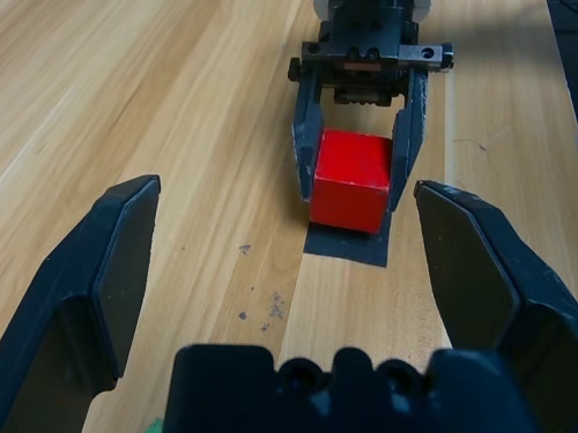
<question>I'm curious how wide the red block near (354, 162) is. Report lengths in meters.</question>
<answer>Somewhere near 0.039 metres.</answer>
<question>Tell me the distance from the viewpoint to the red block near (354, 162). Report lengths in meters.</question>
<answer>The camera is 0.249 metres from the red block near (354, 162).</answer>
